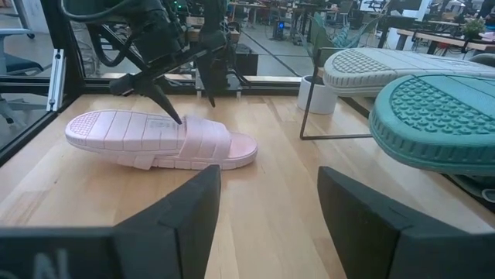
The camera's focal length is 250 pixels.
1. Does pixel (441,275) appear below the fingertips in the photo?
Yes
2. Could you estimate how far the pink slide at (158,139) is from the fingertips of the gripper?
Approx. 291 mm
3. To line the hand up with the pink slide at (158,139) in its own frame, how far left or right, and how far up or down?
Left 140 mm and down 70 mm
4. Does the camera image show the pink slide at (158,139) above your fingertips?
Yes
